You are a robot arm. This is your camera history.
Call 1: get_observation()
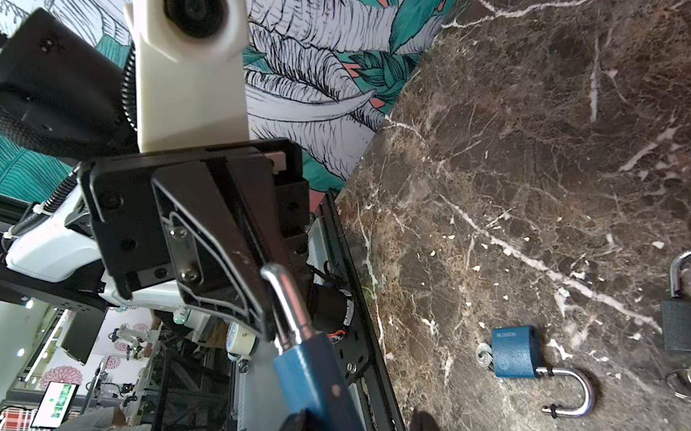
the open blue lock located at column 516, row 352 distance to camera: 256 mm.
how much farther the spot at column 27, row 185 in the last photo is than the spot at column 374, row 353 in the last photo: 206 mm.
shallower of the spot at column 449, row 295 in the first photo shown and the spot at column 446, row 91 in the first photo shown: The spot at column 449, row 295 in the first photo shown.
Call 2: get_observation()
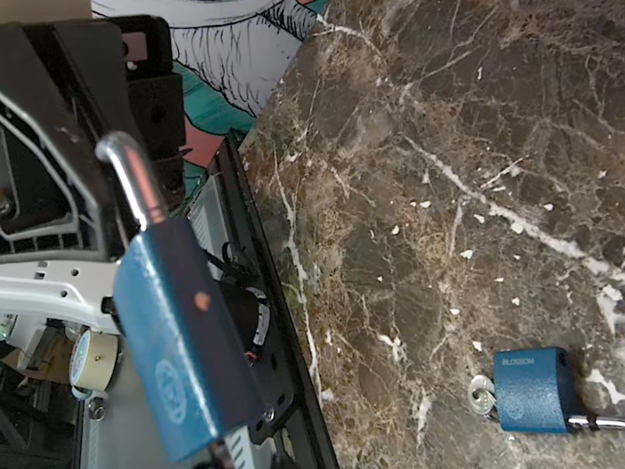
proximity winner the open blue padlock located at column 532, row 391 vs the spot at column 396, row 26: The open blue padlock located at column 532, row 391.
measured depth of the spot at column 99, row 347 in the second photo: 815 mm.
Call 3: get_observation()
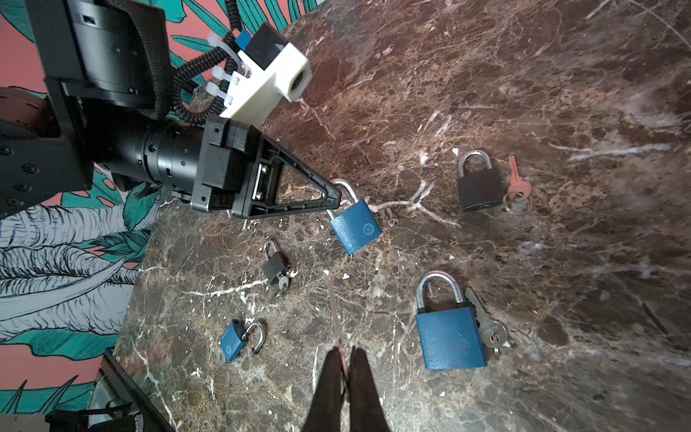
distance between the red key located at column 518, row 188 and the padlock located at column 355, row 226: 134 mm.
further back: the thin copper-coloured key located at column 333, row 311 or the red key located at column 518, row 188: The thin copper-coloured key.
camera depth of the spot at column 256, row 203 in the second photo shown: 610 mm.
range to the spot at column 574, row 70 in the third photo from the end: 322 mm.
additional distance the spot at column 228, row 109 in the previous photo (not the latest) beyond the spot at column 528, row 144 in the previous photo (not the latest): 380 mm.
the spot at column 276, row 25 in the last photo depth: 540 mm.
